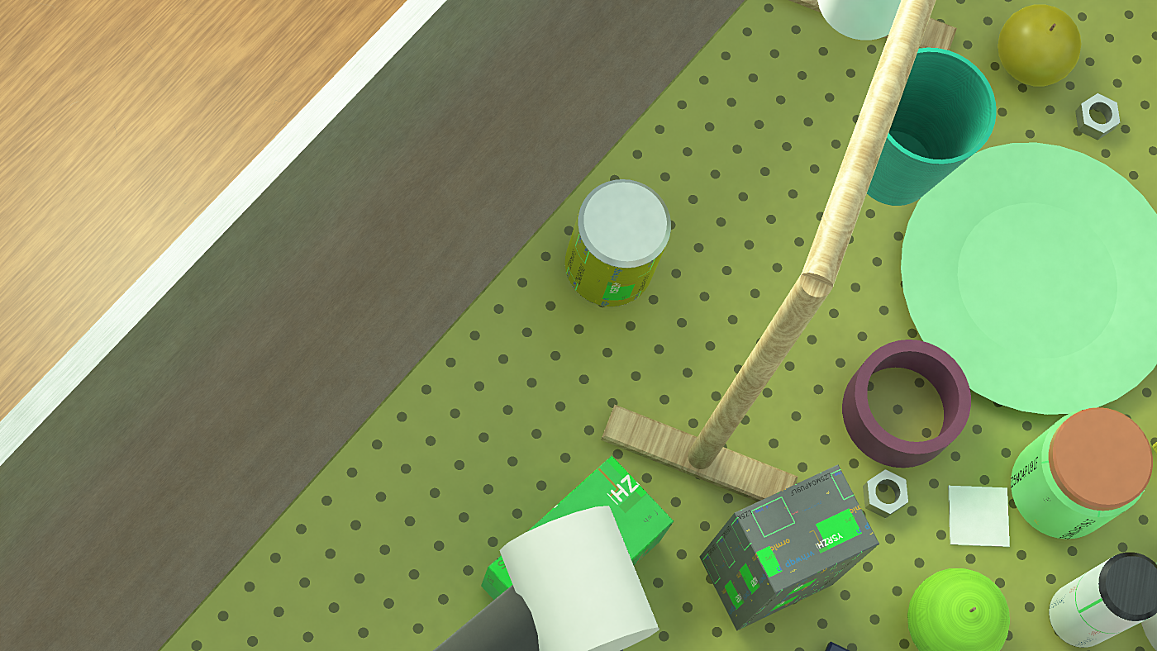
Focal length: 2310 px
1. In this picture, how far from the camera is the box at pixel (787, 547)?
1.69 metres
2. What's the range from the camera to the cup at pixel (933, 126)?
1.61 metres
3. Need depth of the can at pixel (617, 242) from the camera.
1.81 metres
